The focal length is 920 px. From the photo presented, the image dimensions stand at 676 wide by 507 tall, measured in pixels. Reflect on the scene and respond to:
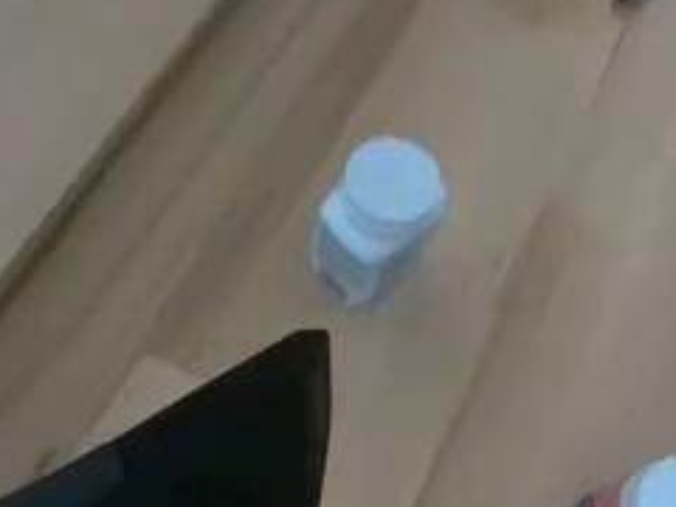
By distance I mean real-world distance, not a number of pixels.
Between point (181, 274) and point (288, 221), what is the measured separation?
5.6cm

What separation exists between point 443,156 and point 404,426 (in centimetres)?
14.5

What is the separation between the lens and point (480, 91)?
497 mm

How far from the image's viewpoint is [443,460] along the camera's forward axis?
16.27 inches

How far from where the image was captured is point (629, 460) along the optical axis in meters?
0.423

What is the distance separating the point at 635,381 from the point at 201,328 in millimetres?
210

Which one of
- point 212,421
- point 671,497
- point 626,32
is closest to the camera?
point 212,421

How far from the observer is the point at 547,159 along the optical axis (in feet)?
1.594

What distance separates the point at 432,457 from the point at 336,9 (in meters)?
0.249

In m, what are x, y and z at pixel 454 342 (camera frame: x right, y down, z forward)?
(0.057, 0.043, 0.437)

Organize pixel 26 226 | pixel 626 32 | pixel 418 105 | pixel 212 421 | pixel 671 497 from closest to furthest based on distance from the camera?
pixel 212 421, pixel 671 497, pixel 26 226, pixel 418 105, pixel 626 32

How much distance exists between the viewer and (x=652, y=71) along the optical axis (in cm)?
52.1

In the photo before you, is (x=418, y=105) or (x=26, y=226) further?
(x=418, y=105)

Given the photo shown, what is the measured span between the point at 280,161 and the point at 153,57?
78 millimetres

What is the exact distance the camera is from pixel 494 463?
1.363ft

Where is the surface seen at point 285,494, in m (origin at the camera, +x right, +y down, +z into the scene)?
(-0.005, 0.023, 0.091)

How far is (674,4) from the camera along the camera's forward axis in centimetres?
54.7

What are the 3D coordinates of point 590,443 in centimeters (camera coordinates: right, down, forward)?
(12.0, 9.1, 42.4)

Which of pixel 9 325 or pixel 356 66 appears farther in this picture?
pixel 356 66

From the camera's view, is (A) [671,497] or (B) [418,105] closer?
(A) [671,497]

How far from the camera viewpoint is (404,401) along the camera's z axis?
0.422 meters

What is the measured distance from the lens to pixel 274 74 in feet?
1.591
